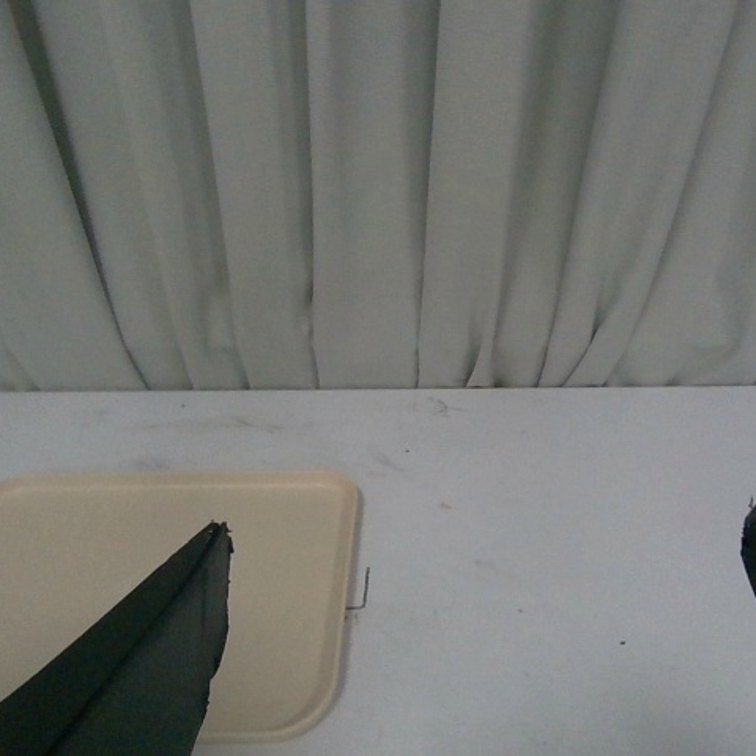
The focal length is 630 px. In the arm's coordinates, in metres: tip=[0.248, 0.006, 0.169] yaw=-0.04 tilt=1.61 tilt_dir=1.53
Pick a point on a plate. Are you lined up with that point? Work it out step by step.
Plate: at (79, 575)
Where the gripper would land if it went straight down: below the picture
Offset right in the picture ≈ -0.242 m
Offset up in the picture ≈ 0.240 m
Picture right, in the arm's axes = (cos(yaw), sin(yaw)) = (cos(-0.04), sin(-0.04)) = (0.999, -0.040)
Picture up, in the arm's axes = (-sin(yaw), cos(yaw)) = (0.040, 0.999)
Move = offset right · picture right + offset up · picture up = -0.242 · (0.999, -0.040) + 0.240 · (0.040, 0.999) = (-0.232, 0.249) m
New position = tip + move = (0.248, 0.006) + (-0.232, 0.249) = (0.016, 0.255) m
Length of the move = √((-0.232)² + 0.249²) = 0.340 m
Lined up (within 0.02 m)? 0.340 ≥ 0.02, so no
